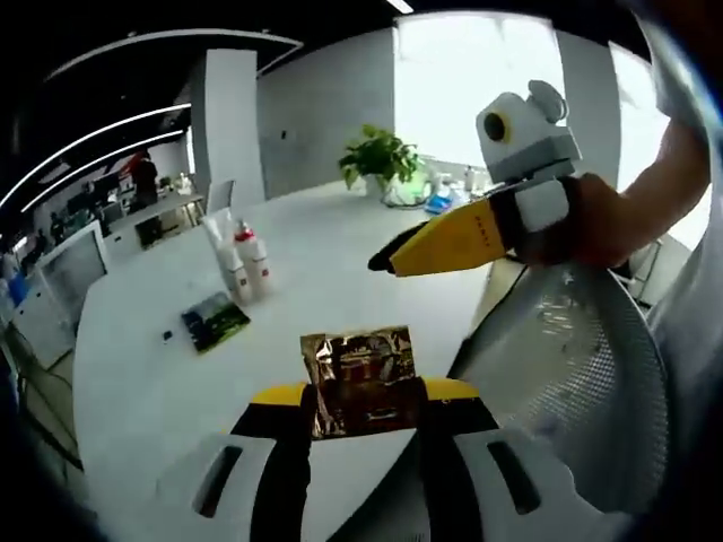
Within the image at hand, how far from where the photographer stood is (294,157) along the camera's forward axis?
10.053 ft

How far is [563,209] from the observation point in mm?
76

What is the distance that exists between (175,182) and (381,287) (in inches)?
222.49

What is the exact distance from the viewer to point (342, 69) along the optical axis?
2.134 metres

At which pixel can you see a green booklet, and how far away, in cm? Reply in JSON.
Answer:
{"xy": [215, 321], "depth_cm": 38.0}

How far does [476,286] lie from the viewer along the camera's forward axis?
18.39 inches

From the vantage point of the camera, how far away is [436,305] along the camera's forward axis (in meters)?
0.420

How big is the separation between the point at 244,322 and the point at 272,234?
44.6 cm

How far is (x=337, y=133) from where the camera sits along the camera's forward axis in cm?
259.8

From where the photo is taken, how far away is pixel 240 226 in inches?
15.96

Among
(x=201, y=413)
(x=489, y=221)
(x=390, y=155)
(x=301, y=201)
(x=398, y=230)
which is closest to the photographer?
(x=489, y=221)

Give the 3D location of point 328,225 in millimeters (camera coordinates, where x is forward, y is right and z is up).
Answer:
(816, -130, 157)

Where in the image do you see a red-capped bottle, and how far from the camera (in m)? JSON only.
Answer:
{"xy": [252, 258], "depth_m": 0.414}

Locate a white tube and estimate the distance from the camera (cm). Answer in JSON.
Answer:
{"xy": [220, 248], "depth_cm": 37.3}

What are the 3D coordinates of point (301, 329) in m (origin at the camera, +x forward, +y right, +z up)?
(0.375, -0.106, -0.096)

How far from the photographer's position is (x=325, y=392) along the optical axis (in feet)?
0.376

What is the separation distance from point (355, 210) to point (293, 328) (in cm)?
67.7

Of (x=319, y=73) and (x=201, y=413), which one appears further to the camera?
(x=319, y=73)

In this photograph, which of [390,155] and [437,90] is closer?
[390,155]

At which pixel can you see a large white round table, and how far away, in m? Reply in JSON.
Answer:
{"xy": [316, 282], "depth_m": 0.495}

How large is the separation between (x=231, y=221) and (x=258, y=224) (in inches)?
20.71

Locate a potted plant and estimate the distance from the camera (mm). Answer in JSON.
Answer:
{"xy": [383, 164], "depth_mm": 1027}
